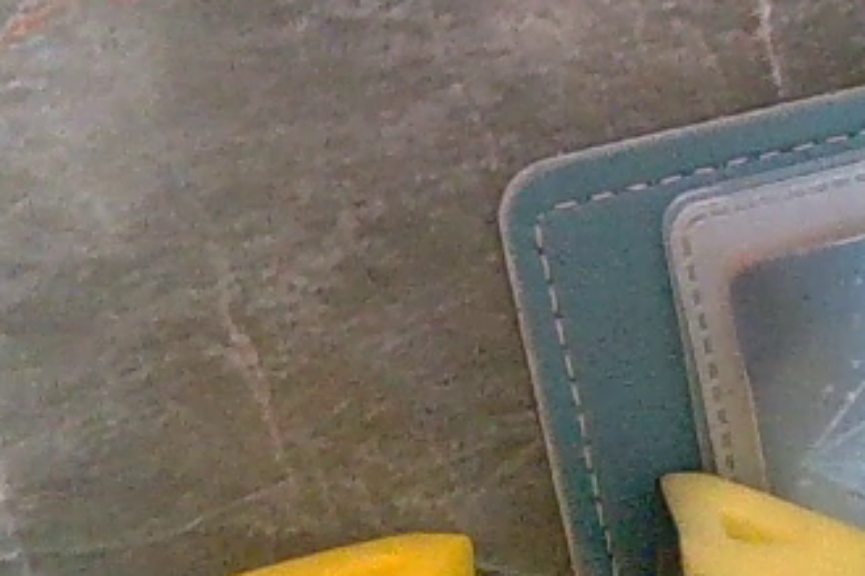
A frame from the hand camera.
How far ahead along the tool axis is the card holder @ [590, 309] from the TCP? 0.7 cm
